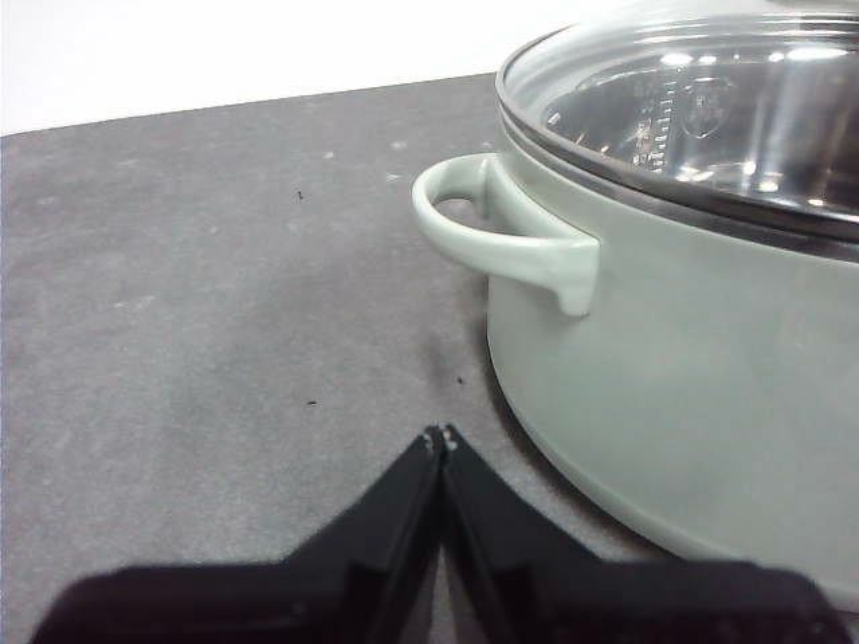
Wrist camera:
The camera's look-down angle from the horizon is 36 degrees.
